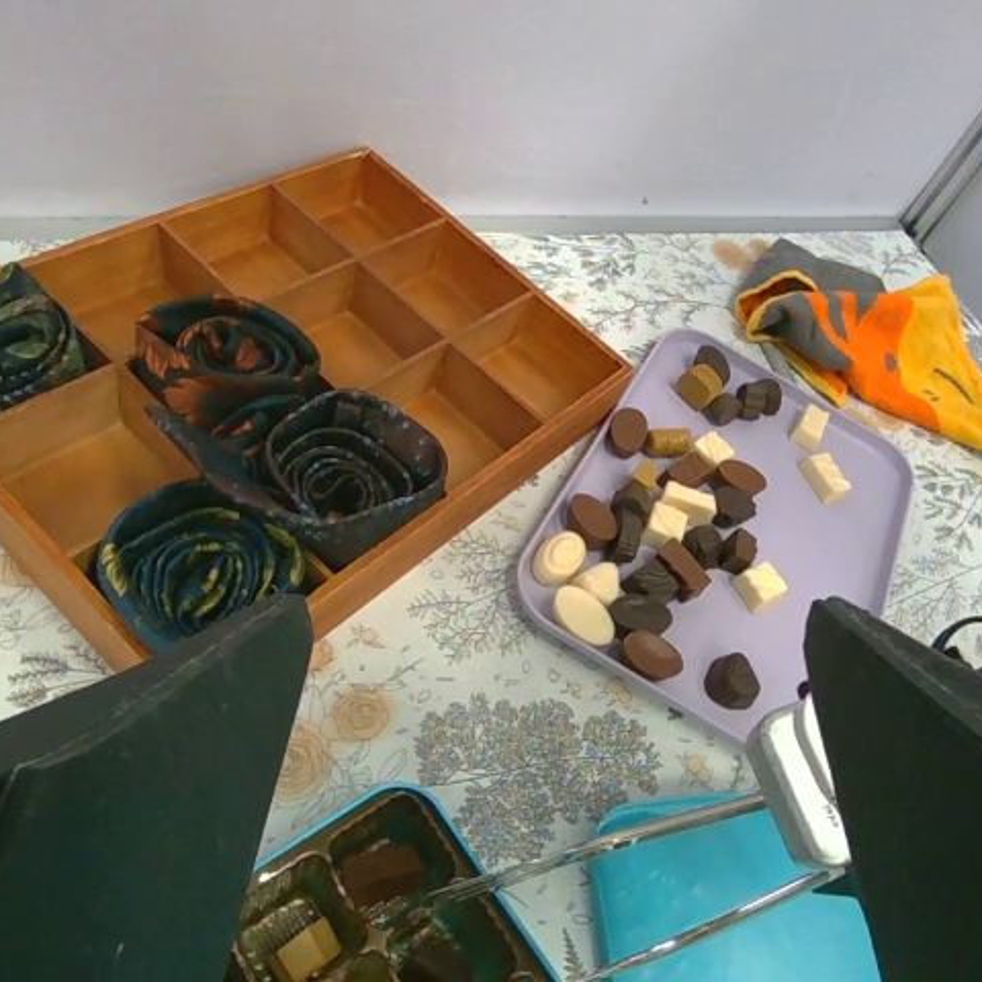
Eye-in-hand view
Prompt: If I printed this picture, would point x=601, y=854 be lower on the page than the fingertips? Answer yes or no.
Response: Yes.

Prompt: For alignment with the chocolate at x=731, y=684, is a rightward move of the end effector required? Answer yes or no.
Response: yes

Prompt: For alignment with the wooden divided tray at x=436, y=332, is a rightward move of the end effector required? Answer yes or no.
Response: no

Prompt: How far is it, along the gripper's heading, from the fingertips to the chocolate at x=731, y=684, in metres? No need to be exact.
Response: The chocolate at x=731, y=684 is 0.16m ahead.

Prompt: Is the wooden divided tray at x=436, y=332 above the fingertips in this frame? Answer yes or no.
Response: Yes.

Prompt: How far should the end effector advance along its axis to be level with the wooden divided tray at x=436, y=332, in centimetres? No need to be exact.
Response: Close to 35cm.

